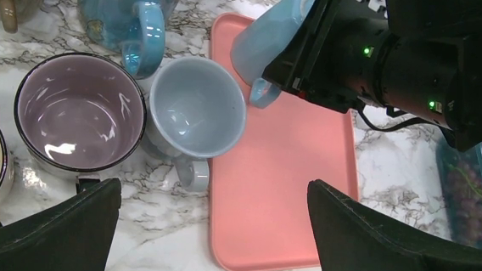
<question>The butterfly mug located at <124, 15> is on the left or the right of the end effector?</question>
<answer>left</answer>
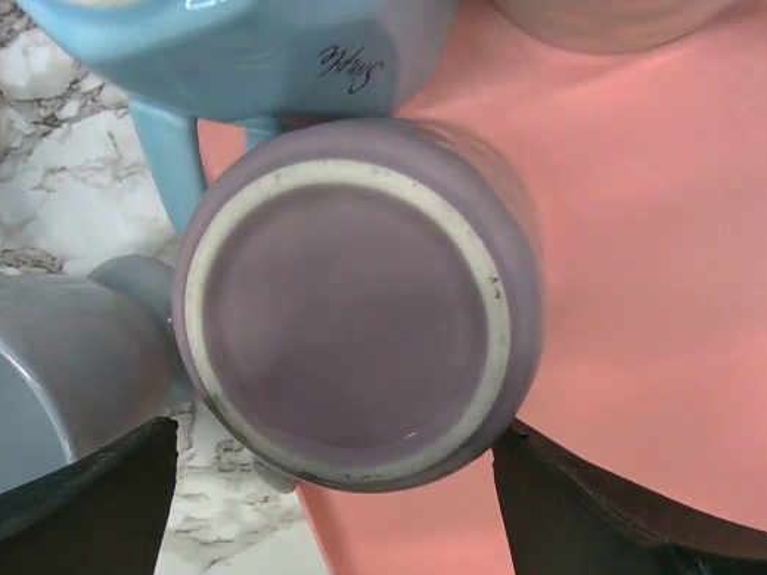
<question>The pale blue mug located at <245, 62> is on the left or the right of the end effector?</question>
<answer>left</answer>
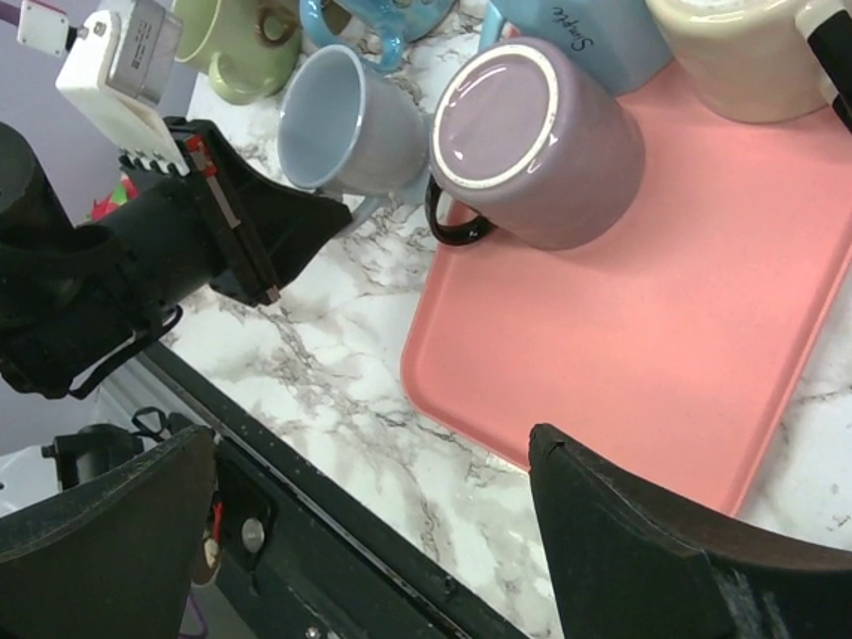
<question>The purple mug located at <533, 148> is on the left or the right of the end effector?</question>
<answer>right</answer>
